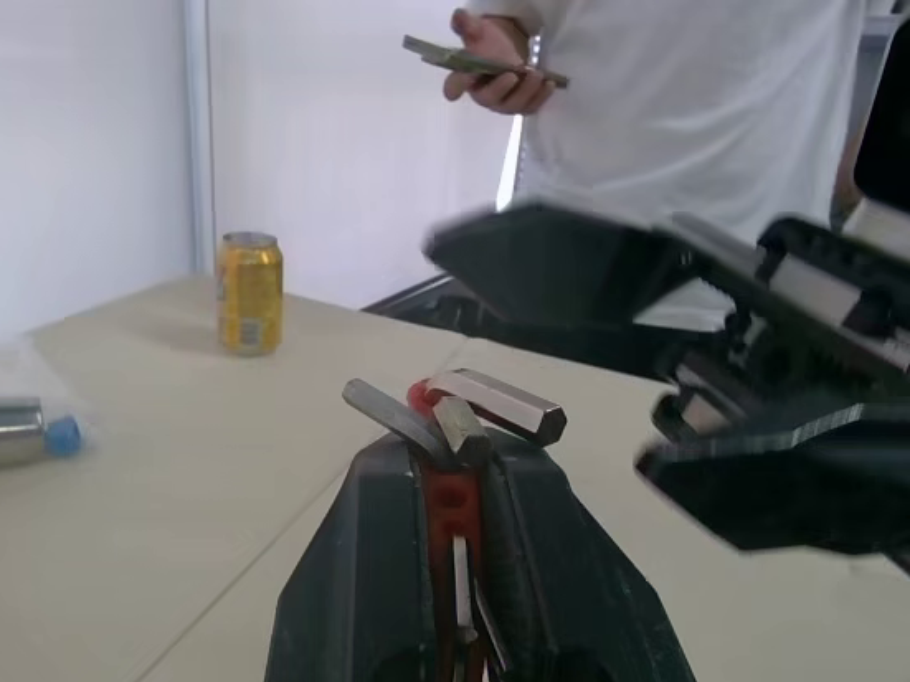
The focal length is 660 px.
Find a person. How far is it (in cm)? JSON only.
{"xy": [679, 118], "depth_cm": 81.0}
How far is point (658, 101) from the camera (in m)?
0.810
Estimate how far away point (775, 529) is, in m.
0.107
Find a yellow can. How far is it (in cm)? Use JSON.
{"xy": [248, 293], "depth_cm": 63.1}
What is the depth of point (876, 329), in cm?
13.1
